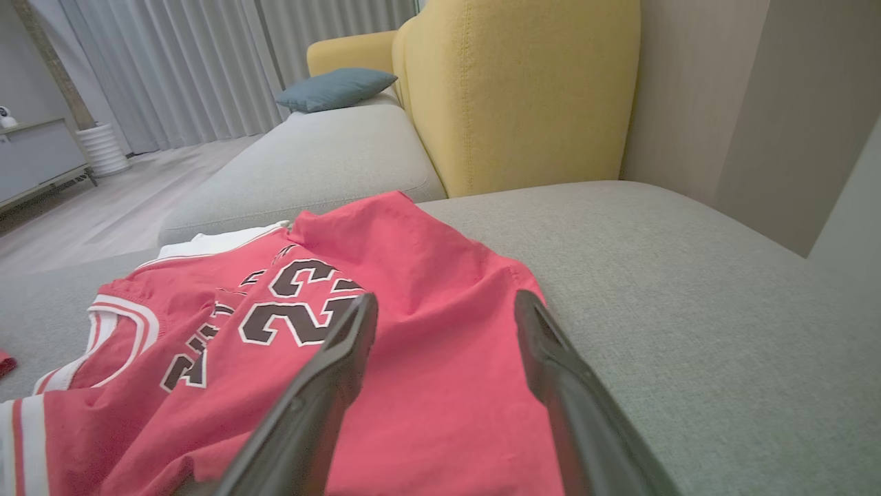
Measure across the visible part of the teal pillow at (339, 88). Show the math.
Physical size ≈ 53.2 cm
Edge pixels: (284, 106), (388, 73)
Apparent size = √((388 − 284)² + (106 − 73)²) = 109 px
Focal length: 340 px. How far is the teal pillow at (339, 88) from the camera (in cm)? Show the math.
Distance from the camera = focal length × physical size / apparent size = 340 × 53.2 / 109 = 165.9 cm
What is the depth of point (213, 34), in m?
2.883
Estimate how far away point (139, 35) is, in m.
2.794
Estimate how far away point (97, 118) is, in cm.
286.1
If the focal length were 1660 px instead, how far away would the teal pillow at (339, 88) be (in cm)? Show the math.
Distance from the camera = focal length × physical size / apparent size = 1660 × 53.2 / 109 = 810.2 cm
